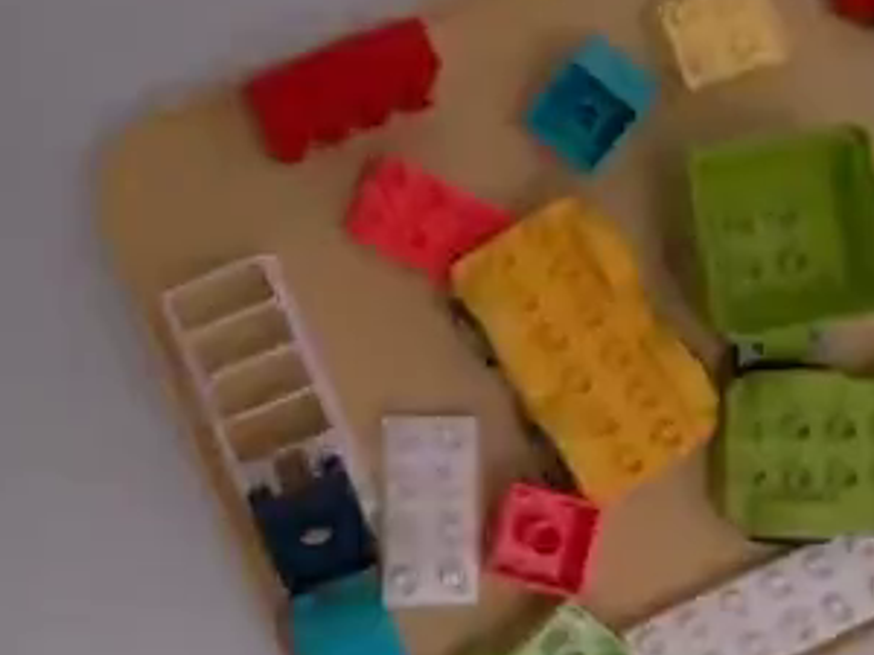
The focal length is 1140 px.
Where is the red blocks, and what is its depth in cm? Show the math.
Position in the image: (426, 216)
Endpoints: (355, 184), (473, 248)
Size in pixels = sqrt((473 - 355)^2 + (248 - 184)^2) = 134 px
Real size: about 4.6 cm
Distance = focal length * real size / size in pixels = 1140 * 4.6 / 134 = 39.1 cm
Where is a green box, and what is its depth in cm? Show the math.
Position in the image: (793, 231)
Endpoints: (772, 135), (812, 334)
Size in pixels = sqrt((812 - 772)^2 + (334 - 135)^2) = 203 px
Real size: about 6.7 cm
Distance = focal length * real size / size in pixels = 1140 * 6.7 / 203 = 37.6 cm
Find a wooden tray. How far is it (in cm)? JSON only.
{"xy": [202, 196], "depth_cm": 40.2}
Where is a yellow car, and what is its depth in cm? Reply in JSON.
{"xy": [589, 347], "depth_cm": 38.2}
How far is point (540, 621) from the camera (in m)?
0.379
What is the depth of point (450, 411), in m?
0.399
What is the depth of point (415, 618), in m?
0.393
